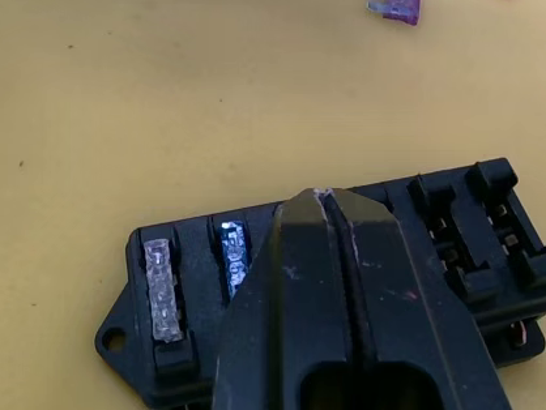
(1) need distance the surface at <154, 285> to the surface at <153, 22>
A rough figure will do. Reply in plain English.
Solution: ~99 millimeters
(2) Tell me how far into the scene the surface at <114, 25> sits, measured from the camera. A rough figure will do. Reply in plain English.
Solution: It's about 165 millimeters away.
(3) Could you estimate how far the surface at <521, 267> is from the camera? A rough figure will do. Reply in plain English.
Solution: I'd say 118 millimeters.
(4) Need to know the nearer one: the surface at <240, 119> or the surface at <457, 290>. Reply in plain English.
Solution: It's the surface at <457, 290>.
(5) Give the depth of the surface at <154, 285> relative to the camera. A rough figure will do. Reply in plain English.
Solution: 109 millimeters.
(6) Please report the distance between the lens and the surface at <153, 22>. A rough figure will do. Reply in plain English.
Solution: The depth is 168 millimeters.
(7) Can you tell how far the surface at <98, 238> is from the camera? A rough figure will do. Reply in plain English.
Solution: It's 135 millimeters away.
